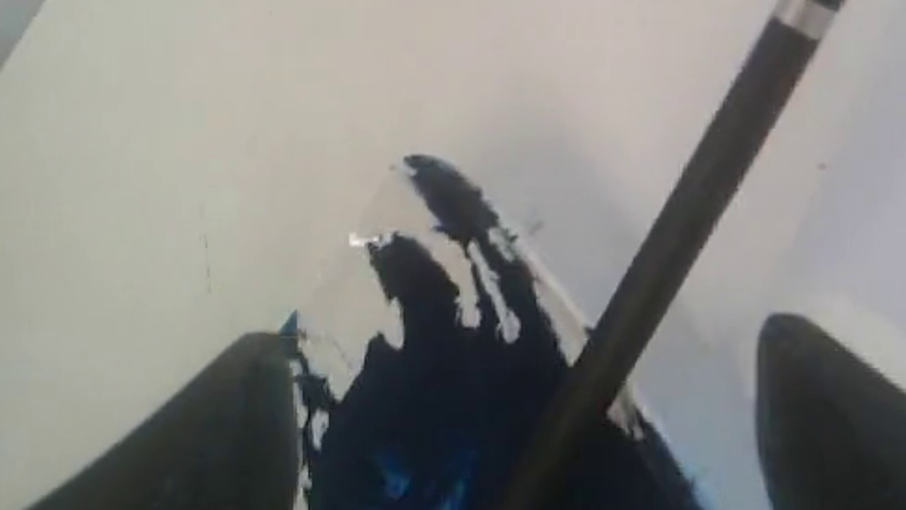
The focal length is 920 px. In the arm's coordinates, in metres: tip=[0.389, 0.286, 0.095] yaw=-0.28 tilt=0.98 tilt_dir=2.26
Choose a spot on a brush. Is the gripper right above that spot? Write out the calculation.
Brush: pixel (731, 133)
Going straight down, the gripper lands at: (890, 367)
Offset right in the image ≈ -0.032 m
Offset up in the image ≈ 0.050 m
Image right, in the arm's axes = (cos(yaw), sin(yaw)) = (cos(-0.28), sin(-0.28)) = (0.961, -0.276)
Image up, in the arm's axes = (-sin(yaw), cos(yaw)) = (0.276, 0.961)
Move = offset right × image right + offset up × image up = -0.032 × (0.961, -0.276) + 0.050 × (0.276, 0.961) = (-0.017, 0.057) m
New position = tip + move = (0.389, 0.286) + (-0.017, 0.057) = (0.372, 0.343) m
Length of the move = √((-0.017)² + 0.057²) = 0.059 m
Lined up (within 0.02 m)? 0.059 ≥ 0.02, so no
